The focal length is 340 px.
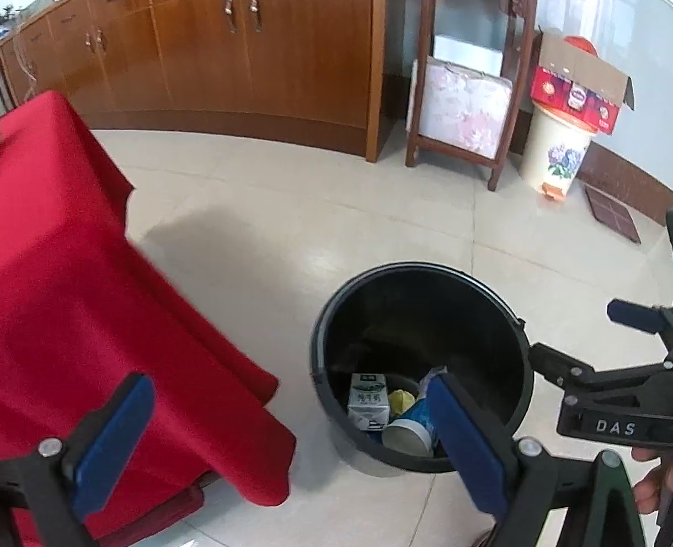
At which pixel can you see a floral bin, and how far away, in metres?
(556, 153), 0.874 metres

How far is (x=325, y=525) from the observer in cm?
37.9

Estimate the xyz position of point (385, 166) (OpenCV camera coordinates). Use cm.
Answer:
(15.8, -32.5, 99.5)

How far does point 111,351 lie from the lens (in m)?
0.13

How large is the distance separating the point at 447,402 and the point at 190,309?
5.97 inches

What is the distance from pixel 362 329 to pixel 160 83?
117.4cm

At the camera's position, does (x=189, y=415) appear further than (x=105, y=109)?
No

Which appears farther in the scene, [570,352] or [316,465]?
[570,352]

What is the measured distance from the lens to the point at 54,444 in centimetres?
5.3

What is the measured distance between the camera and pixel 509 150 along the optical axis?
1.19 metres

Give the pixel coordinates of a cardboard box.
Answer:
(578, 81)

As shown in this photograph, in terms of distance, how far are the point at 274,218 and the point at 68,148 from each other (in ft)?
2.08

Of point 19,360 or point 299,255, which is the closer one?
point 19,360

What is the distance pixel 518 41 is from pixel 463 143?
1.445 ft

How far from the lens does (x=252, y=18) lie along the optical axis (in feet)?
2.46

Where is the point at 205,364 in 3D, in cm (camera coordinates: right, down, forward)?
(-8.0, 5.7, 19.2)

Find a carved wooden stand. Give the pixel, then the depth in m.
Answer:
(468, 54), 0.825 m

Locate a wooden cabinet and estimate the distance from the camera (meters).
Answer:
(241, 32), 0.793 meters

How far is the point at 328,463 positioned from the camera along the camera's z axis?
44.4 centimetres

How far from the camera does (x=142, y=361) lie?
14.2 centimetres

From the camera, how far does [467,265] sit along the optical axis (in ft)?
2.41
